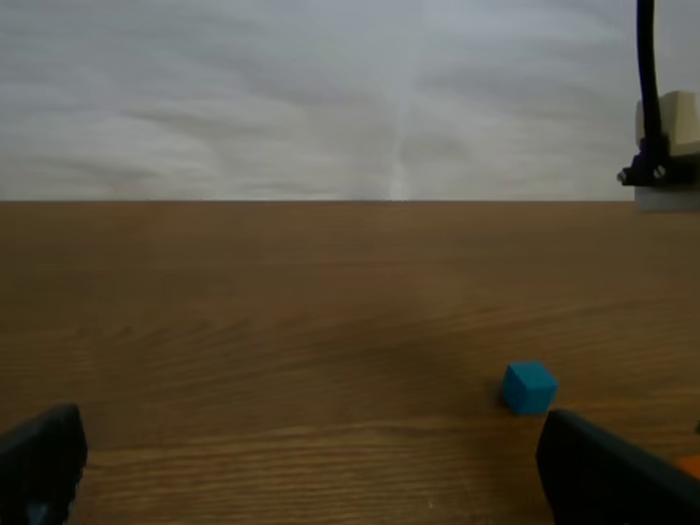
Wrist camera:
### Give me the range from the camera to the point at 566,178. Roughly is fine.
It's roughly 755 mm from the lens.

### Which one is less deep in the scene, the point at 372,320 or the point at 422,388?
The point at 422,388 is the nearer one.

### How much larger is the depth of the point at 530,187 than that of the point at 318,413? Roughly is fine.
414 mm farther.

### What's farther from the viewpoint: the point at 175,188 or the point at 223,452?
The more distant is the point at 175,188.

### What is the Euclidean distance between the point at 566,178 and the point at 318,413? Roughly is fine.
Close to 598 mm.

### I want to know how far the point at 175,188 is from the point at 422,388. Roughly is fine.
About 419 mm.

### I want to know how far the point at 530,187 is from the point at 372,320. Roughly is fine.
Close to 432 mm.

